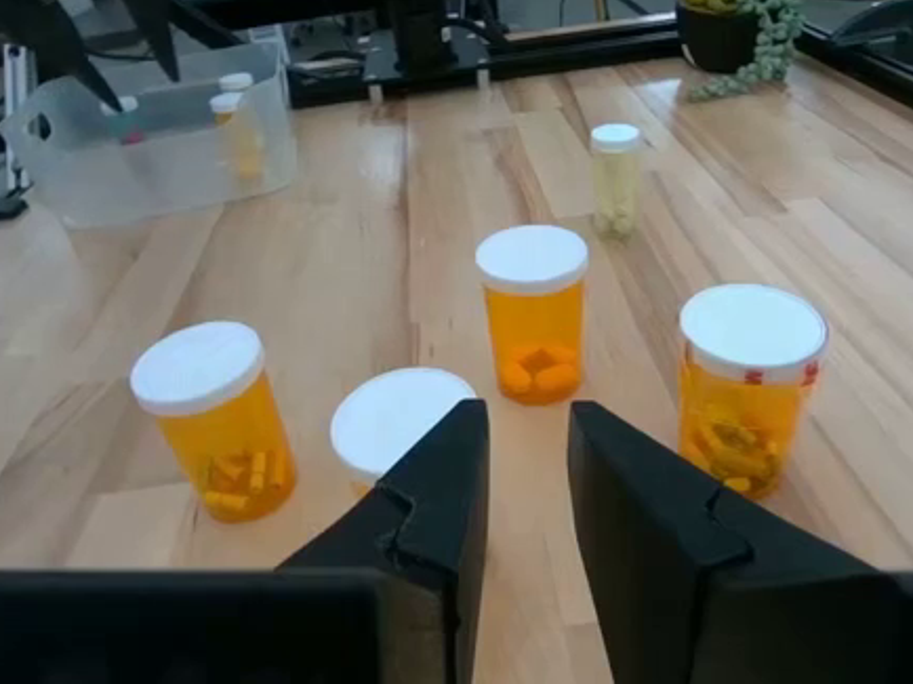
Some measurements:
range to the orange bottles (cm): 27.1
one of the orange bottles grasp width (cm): 3.9
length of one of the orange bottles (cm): 7.7
